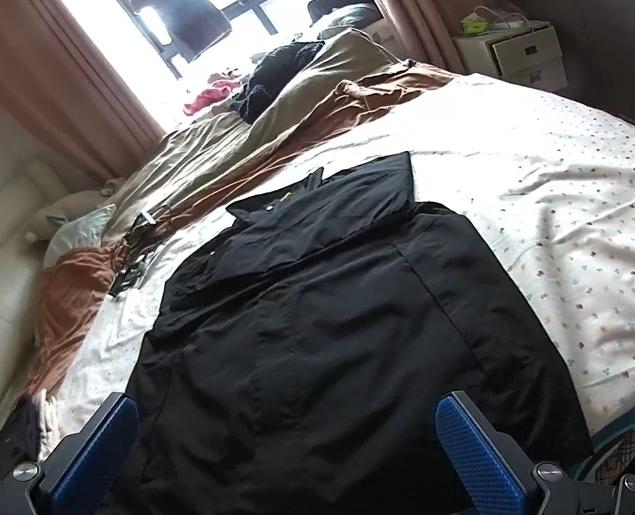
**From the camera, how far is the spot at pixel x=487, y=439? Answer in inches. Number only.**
3.2

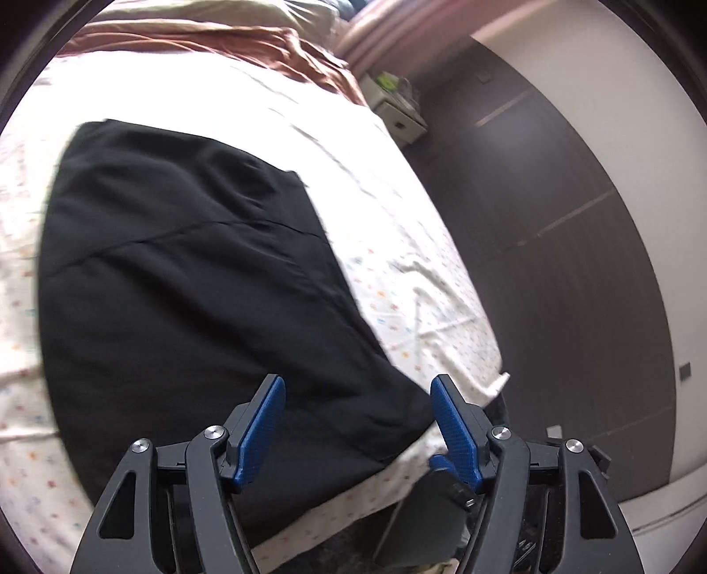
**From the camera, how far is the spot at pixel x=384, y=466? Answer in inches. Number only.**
9.1

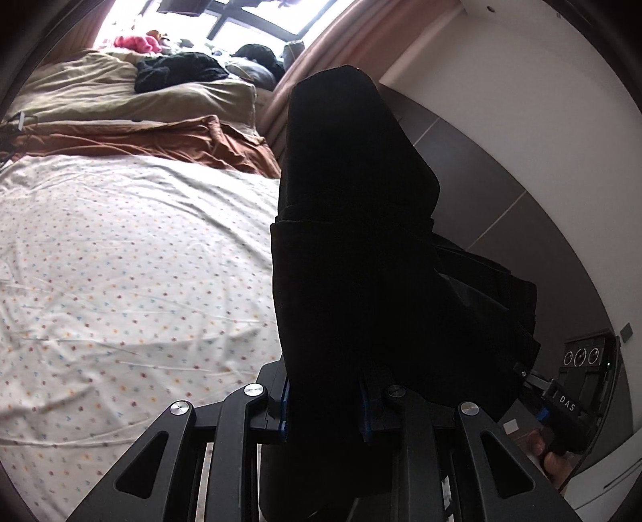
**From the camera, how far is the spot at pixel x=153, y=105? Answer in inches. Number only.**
19.9

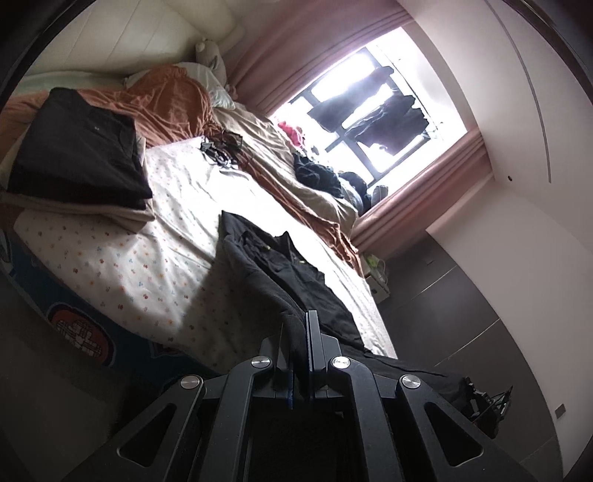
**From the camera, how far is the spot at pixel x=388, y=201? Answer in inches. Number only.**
76.9

